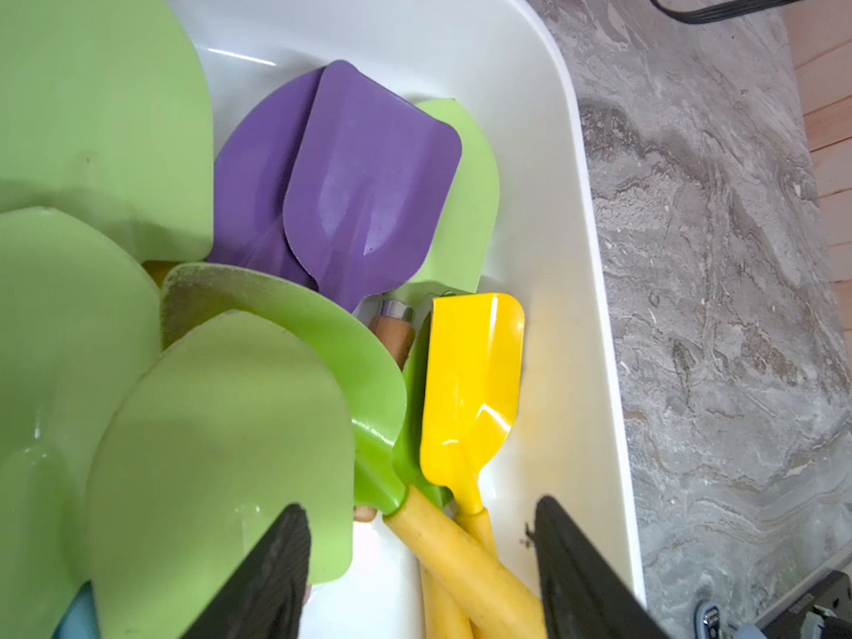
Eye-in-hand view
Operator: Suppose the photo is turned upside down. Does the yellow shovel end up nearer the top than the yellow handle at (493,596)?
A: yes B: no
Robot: B
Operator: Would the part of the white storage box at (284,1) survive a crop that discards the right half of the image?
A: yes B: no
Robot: A
